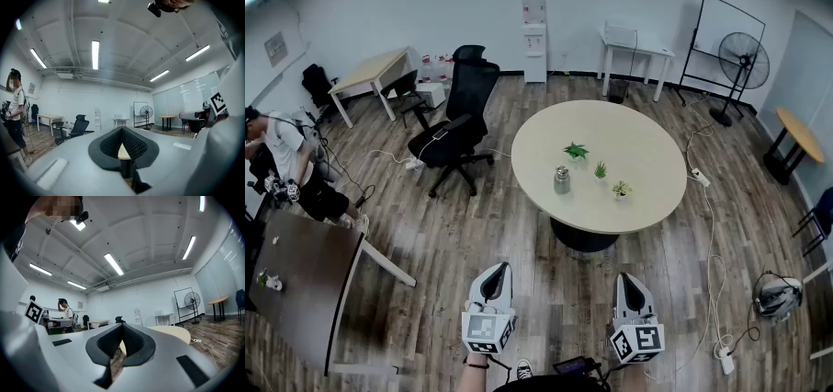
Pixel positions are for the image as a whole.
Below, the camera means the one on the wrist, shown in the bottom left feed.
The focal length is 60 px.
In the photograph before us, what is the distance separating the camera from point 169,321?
2.320 metres

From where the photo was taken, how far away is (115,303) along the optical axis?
11.790ft

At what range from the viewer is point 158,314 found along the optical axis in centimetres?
211.1

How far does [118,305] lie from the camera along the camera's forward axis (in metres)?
3.469

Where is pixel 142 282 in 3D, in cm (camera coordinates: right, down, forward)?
(114.4, -71.4, 330.9)

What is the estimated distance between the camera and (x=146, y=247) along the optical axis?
2.109 meters

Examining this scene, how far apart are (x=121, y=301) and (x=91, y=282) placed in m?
2.475

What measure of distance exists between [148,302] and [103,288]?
288.4cm

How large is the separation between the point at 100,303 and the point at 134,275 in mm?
2988

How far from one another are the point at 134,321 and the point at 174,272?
3380 millimetres

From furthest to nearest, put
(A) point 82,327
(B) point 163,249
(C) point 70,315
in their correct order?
(A) point 82,327 → (C) point 70,315 → (B) point 163,249

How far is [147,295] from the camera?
9.974 feet

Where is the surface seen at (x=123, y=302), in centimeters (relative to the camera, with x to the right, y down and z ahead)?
(-1.7, 45.2, 342.7)

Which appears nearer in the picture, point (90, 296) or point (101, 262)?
point (101, 262)

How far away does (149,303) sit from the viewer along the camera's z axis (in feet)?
9.482

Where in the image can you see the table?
(172, 332)

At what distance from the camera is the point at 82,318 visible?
3.778 metres

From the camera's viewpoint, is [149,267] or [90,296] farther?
[90,296]
